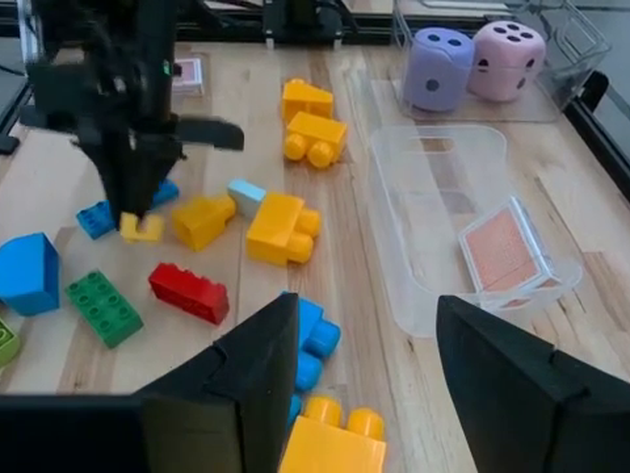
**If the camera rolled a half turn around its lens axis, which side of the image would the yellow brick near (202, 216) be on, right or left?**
right

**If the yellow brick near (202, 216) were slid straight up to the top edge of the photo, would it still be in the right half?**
no

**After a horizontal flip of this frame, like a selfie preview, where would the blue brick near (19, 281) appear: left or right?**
right

